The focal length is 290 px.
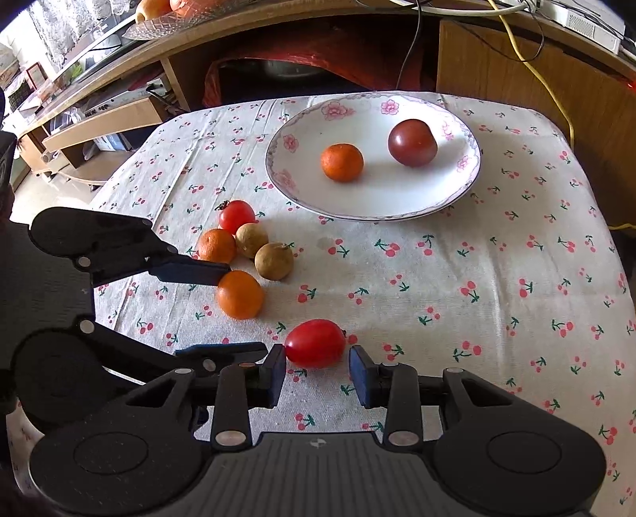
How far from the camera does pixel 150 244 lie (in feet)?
0.50

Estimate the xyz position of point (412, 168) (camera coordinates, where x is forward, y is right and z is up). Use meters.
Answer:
(0.227, 0.077, 0.095)

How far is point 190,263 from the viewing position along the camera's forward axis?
0.17 meters

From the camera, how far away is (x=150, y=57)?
28.0 centimetres

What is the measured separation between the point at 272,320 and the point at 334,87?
36.8cm

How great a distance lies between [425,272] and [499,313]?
0.06 metres

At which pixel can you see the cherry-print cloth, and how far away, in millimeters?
(458, 278), 182 millimeters

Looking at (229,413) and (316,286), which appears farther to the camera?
(316,286)

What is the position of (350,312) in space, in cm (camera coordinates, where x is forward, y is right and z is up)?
(18.5, 1.9, -2.0)

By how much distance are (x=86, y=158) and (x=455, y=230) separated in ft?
3.58

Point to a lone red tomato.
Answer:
(314, 344)

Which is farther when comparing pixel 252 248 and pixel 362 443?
pixel 252 248

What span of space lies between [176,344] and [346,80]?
414 mm

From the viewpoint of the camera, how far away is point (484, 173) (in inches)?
8.67

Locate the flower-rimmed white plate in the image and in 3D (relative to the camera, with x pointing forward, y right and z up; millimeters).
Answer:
(302,190), at (225, -14, 71)

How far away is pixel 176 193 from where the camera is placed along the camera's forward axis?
27.1 centimetres

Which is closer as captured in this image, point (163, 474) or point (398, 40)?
point (163, 474)

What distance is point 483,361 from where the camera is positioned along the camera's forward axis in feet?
0.50

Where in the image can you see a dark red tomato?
(412, 141)

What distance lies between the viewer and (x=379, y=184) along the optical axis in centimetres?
22.6

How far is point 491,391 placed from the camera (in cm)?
6.9
